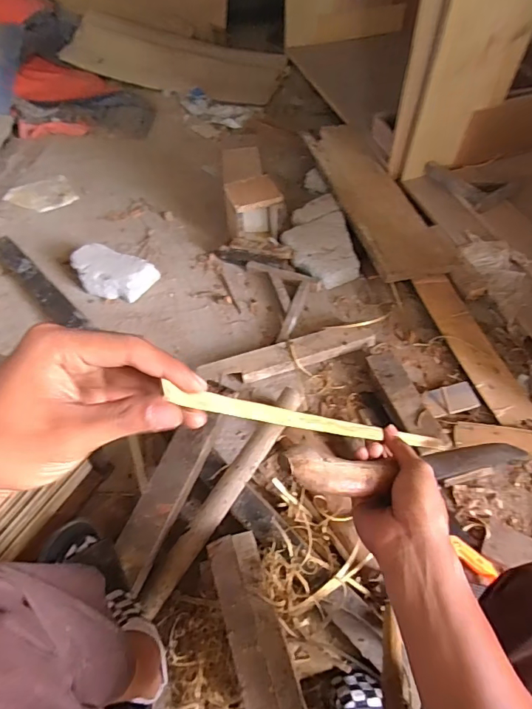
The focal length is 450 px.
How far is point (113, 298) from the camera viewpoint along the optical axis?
116.0cm

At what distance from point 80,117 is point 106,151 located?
0.847 ft

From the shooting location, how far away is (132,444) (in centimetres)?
90.6

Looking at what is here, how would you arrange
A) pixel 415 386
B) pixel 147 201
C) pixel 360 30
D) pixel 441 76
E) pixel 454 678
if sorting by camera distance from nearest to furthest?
pixel 454 678 < pixel 415 386 < pixel 441 76 < pixel 147 201 < pixel 360 30

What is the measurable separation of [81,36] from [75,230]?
3.662 feet

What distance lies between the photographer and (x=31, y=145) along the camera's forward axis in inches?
61.82

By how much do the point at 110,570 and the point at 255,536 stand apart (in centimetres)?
23.1

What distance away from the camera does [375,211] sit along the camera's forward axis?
47.25 inches

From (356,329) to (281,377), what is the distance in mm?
205

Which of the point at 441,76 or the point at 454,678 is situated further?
the point at 441,76

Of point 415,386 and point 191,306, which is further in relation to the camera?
point 191,306

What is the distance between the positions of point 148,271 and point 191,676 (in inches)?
34.32

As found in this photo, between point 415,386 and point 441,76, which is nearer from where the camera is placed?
point 415,386

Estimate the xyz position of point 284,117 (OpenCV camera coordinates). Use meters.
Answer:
(0.068, -0.857, 1.622)

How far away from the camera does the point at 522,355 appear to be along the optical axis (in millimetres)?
1001

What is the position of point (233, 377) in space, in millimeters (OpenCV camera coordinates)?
(-71, 50, 985)

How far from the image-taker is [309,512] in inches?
31.39

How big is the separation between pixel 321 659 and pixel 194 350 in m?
0.656

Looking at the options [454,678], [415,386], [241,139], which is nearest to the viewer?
[454,678]

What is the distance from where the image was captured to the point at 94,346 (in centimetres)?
23.7

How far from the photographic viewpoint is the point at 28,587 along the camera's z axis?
382 millimetres

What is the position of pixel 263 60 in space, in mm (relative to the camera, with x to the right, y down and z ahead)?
(-11, -1205, 1835)

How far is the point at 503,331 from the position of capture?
104.5 centimetres
